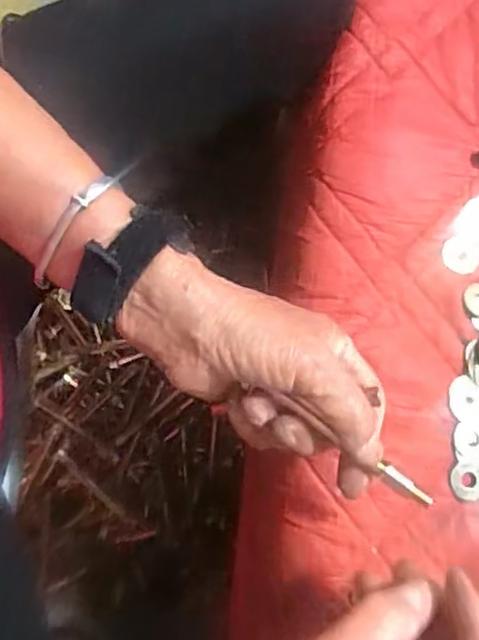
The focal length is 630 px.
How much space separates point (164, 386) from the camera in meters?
0.666

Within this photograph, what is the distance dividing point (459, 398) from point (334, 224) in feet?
0.415

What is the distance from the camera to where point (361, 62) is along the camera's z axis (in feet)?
1.308

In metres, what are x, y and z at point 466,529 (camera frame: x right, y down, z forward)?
(0.128, 0.111, 0.391)

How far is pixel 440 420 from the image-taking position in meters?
0.396

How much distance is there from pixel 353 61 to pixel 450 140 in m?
0.083

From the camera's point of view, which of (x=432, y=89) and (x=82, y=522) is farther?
(x=82, y=522)

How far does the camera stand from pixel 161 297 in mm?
303

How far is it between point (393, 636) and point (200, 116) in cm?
31.0

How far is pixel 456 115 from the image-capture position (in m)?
0.407

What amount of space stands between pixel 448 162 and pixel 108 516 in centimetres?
51.4

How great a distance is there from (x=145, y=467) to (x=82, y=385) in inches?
4.25

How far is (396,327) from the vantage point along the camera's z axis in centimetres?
39.9

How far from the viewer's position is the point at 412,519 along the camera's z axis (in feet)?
1.273

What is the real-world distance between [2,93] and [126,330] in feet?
0.453

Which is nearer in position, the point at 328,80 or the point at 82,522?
the point at 328,80

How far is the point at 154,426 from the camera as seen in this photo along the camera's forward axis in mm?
666

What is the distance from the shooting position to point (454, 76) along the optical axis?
0.410 meters

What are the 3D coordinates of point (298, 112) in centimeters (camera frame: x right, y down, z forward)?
(4.1, -14.3, 41.2)

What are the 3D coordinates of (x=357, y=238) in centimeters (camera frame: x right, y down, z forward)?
(7.5, -5.4, 39.8)
